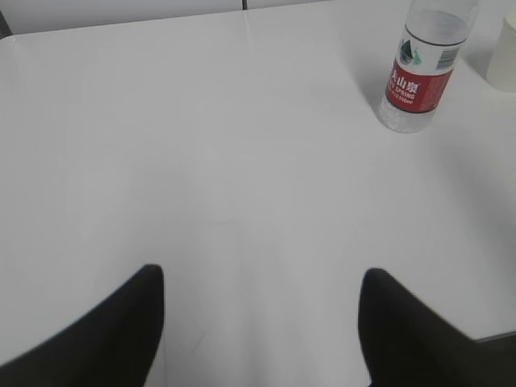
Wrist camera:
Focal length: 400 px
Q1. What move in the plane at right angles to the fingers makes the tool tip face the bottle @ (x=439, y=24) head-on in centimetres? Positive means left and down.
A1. -16.2, -7.4

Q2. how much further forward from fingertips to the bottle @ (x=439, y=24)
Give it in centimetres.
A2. 29.3

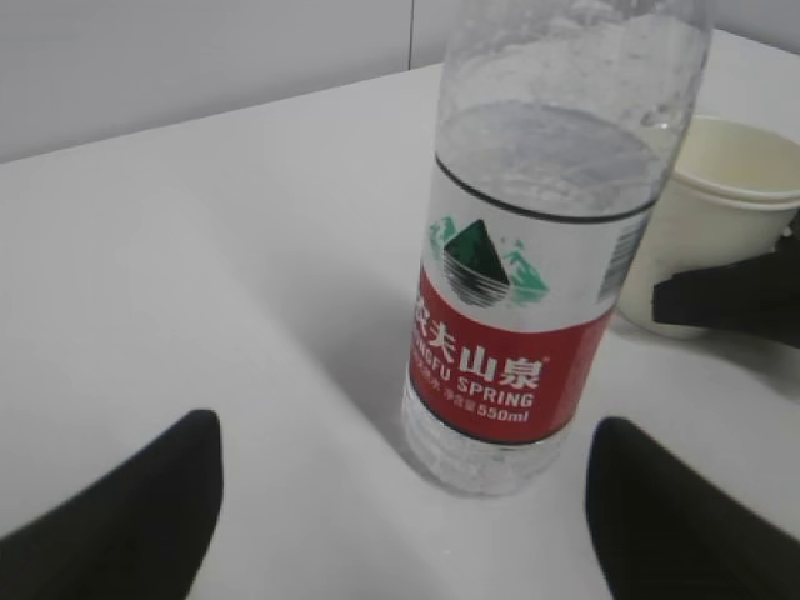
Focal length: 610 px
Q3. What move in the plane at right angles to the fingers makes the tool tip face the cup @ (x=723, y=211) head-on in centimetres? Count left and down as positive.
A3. -13.0, -0.7

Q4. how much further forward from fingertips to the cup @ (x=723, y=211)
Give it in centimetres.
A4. 14.8

